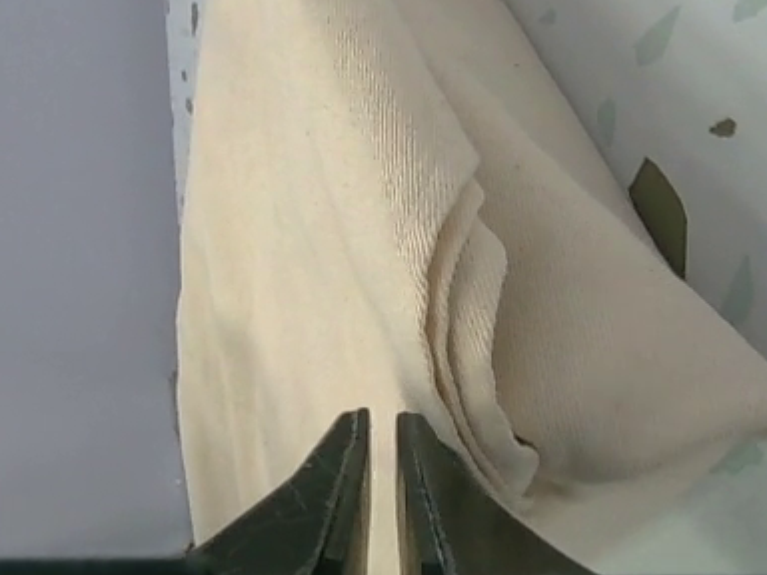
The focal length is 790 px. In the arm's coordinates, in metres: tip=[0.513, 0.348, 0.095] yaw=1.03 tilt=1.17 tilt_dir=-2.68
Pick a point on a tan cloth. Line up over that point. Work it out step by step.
Tan cloth: at (416, 238)
Going straight down, the gripper lands at: (666, 360)
Offset right in the image ≈ 0.004 m
Offset up in the image ≈ 0.036 m
Image right, in the arm's axes = (cos(yaw), sin(yaw)) = (cos(1.03), sin(1.03)) = (0.515, 0.857)
Image up, in the arm's axes = (-sin(yaw), cos(yaw)) = (-0.857, 0.515)
Move = offset right · image right + offset up · image up = 0.004 · (0.515, 0.857) + 0.036 · (-0.857, 0.515) = (-0.029, 0.022) m
Target = tip + move = (0.513, 0.348) + (-0.029, 0.022) = (0.484, 0.370) m
Length of the move = √((-0.029)² + 0.022²) = 0.036 m
Lined up before moving (within 0.02 m)? 0.036 ≥ 0.02, so no
